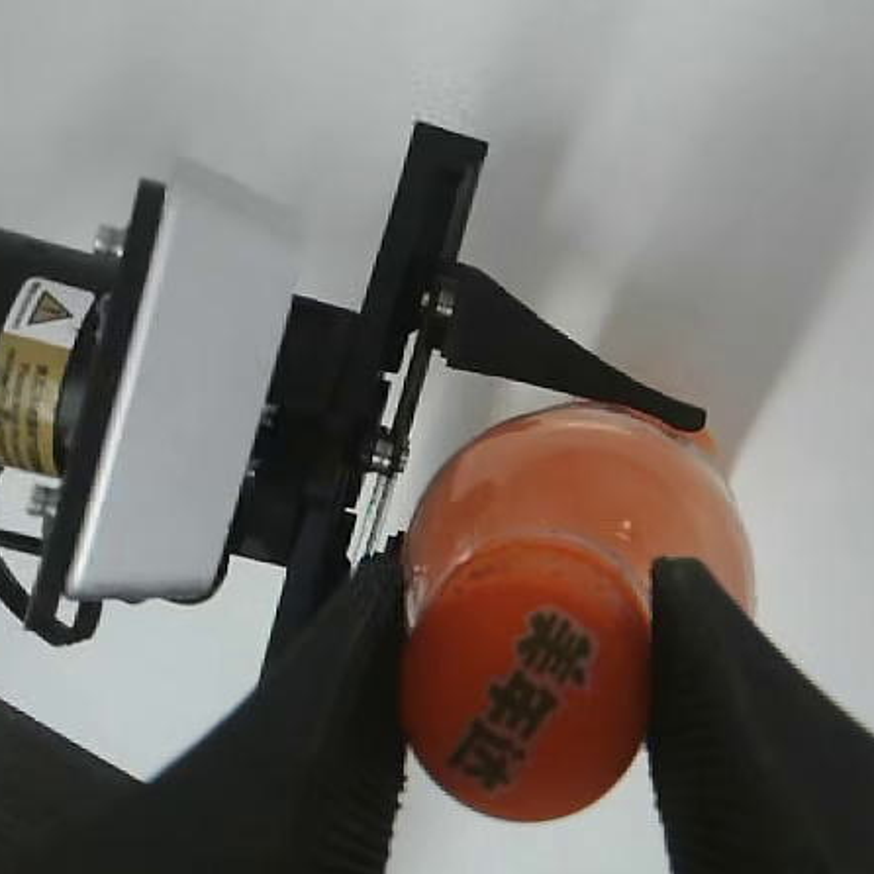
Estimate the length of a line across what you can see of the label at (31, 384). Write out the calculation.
Actual size ≈ 4.4 cm
Edges: (15, 467), (52, 282)
Size in pixels = √((52 - 15)² + (467 - 282)²) = 189 px
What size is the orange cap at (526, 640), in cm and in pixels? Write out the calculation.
Actual size ≈ 3.1 cm
Edges: (526, 537), (526, 820)
Size in pixels = 820 - 537 = 283 px
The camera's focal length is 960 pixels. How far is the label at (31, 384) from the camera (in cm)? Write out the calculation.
Depth = focal length · actual size / size in pixels = 960 · 4.4 / 189 = 22.3 cm
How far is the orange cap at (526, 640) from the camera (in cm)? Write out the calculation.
Depth = focal length · actual size / size in pixels = 960 · 3.1 / 283 = 10.5 cm
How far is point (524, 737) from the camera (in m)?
0.104
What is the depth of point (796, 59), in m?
0.312
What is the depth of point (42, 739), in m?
0.380
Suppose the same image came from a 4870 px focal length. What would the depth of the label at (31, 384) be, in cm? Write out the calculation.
Depth = focal length · actual size / size in pixels = 4870 · 4.4 / 189 = 113.4 cm
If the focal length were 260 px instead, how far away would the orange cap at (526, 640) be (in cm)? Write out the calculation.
Depth = focal length · actual size / size in pixels = 260 · 3.1 / 283 = 2.8 cm
